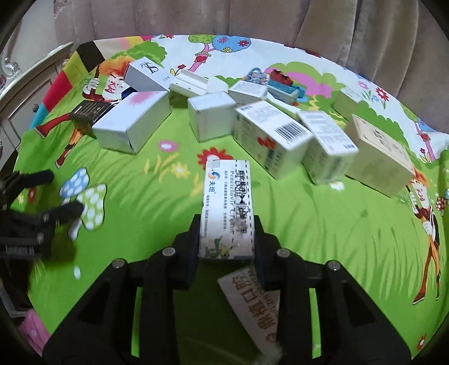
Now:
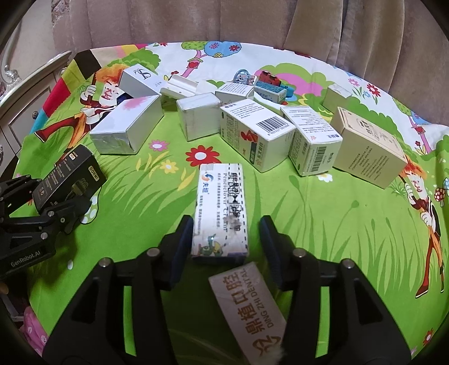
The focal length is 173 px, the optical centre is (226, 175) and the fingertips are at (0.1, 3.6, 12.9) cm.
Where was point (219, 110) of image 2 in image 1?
[233, 112]
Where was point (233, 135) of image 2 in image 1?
[248, 139]
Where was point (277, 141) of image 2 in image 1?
[295, 149]
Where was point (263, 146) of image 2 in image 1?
[281, 154]
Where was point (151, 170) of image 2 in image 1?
[160, 173]
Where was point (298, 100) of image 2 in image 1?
[309, 102]
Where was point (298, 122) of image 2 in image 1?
[315, 129]
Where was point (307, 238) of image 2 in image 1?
[320, 248]
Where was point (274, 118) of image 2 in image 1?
[292, 124]
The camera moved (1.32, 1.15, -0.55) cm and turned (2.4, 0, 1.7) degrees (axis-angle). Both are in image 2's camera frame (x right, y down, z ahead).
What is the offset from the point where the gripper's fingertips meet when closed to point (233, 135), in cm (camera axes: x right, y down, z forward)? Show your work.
Match in image 1: (248, 139)
Lens distortion: small
Corrected for the turn = (248, 139) rotated by (-2.4, 0, -1.7) degrees = (247, 146)
Parallax in x = 247 - 233 = 14 px
Pixels from centre = 247 - 226 = 21 px
Depth = (focal length * move right - pixels from centre * move ahead) / parallax = (173 * 1.32 - 21 * (-0.55)) / 14 = (228.36 - (-11.55)) / 14 = 239.91 / 14 = 17.1 cm
Right of the camera = (x - centre x) * depth / focal length = (233 - 226) * 17.1 / 173 = 0.7 cm
Down from the camera = (y - centre y) * depth / focal length = (135 - 175) * 17.1 / 173 = -4.0 cm
Offset = (right, down, depth) - fingertips = (0.7, -4.0, 17.1) - (0.1, 3.6, 12.9) = (0.6, -7.6, 4.2) cm
If I closed now, would that point be between the fingertips? no
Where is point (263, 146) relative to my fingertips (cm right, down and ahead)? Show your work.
Match in image 1: (281, 154)
Lens distortion: too large to triangulate
Estimated depth: about 13.9 cm
Right of the camera = (x - centre x) * depth / focal length = (263 - 226) * 13.9 / 173 = 3.0 cm
Down from the camera = (y - centre y) * depth / focal length = (146 - 175) * 13.9 / 173 = -2.3 cm
Offset = (right, down, depth) - fingertips = (3.0, -2.3, 13.9) - (0.1, 3.6, 12.9) = (2.9, -5.9, 1.0) cm
If I closed now, would that point be between the fingertips? no
